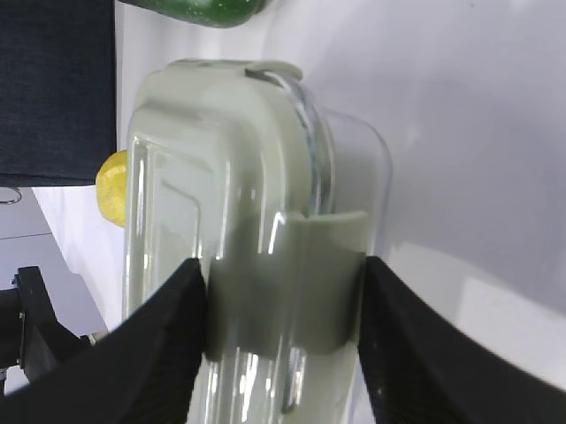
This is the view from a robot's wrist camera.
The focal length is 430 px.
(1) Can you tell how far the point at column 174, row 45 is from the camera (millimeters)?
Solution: 270 millimeters
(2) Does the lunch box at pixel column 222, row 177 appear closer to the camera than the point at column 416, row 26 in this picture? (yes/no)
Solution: yes
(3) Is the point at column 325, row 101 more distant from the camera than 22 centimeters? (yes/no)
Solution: no
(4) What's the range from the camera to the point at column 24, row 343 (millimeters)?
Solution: 558 millimeters
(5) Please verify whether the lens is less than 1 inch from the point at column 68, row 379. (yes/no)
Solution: no
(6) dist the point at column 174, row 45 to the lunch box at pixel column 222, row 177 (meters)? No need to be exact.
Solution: 0.19 meters
